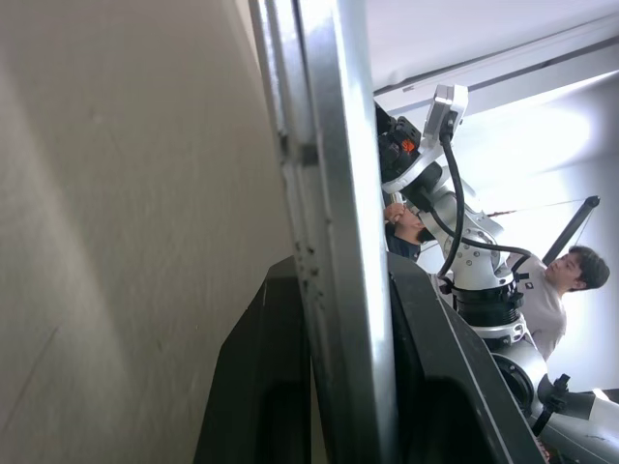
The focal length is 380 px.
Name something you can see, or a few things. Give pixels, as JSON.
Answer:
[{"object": "person", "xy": [566, 281]}]

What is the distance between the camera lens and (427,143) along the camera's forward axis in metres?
0.34

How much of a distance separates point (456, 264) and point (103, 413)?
0.35 metres

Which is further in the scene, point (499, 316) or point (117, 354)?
point (499, 316)

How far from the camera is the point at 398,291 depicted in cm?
7.0

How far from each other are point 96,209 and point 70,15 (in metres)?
0.05

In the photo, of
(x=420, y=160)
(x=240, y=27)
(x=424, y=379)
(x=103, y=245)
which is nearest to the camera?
(x=424, y=379)

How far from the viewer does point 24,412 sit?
0.197ft

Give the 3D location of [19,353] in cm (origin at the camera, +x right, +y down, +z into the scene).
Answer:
(-4.7, 2.0, 6.1)

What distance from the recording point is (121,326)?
0.08 metres

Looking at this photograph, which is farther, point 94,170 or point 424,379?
point 94,170

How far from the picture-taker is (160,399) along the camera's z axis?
84 millimetres

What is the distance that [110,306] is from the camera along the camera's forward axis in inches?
3.12

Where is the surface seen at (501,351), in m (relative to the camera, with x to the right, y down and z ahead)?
(0.186, 0.116, 0.363)

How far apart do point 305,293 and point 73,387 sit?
1.86 inches

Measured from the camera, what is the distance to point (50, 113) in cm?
7.7

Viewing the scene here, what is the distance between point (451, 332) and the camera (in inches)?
2.54
